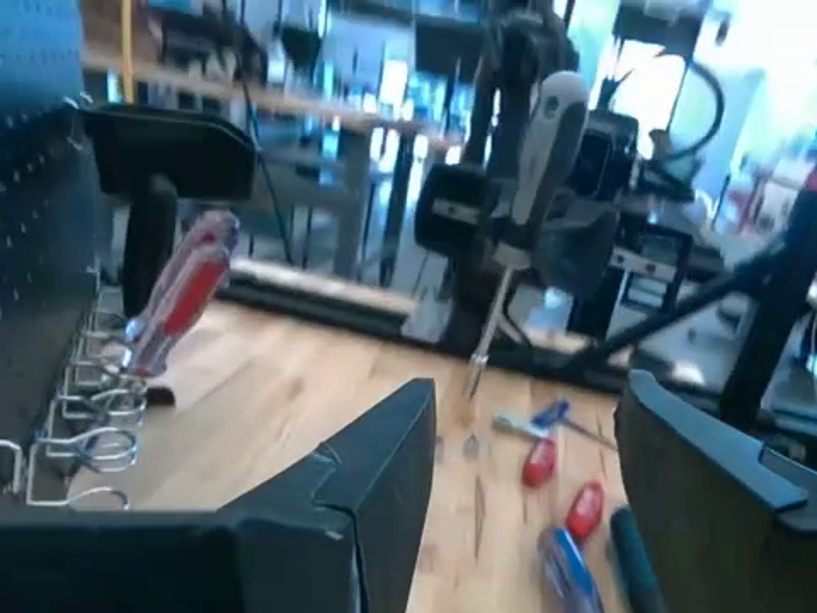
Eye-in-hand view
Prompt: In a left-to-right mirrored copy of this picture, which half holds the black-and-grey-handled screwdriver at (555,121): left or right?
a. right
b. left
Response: b. left

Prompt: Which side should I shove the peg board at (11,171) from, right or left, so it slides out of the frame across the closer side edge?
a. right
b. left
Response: a. right

